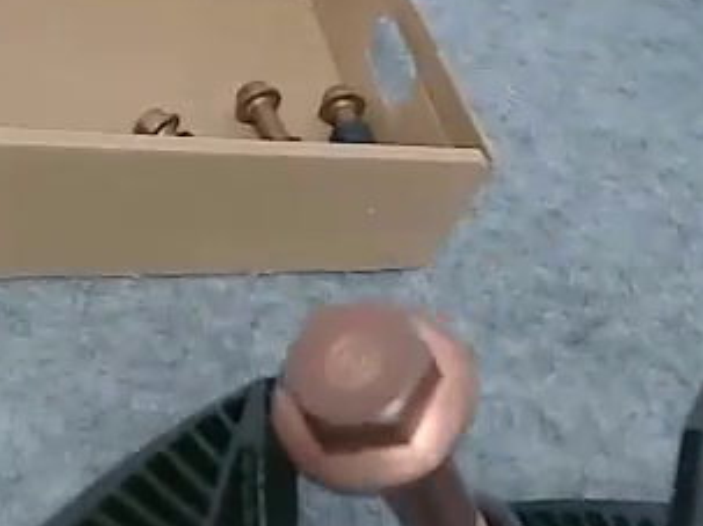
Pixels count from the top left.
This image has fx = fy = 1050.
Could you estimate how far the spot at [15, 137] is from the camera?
31.1 cm
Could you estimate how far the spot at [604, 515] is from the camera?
17.6 cm
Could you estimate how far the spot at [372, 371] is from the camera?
11.5 cm
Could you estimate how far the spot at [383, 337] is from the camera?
11.8 cm
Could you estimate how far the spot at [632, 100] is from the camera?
57.0 cm
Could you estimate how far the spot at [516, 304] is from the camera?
43.8 cm
